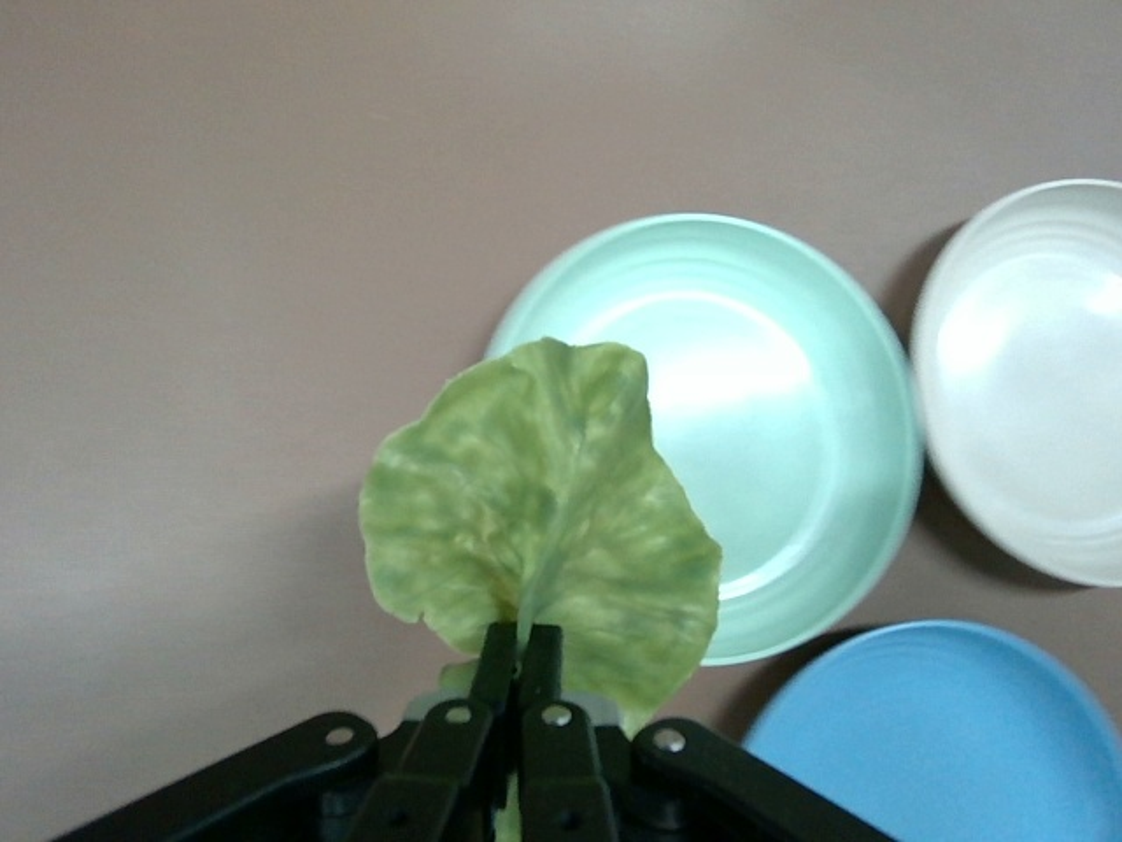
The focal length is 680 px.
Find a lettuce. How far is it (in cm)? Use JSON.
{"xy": [528, 504], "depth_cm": 15.2}
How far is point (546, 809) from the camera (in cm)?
8.8
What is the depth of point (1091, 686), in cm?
33.5
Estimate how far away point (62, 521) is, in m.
0.290
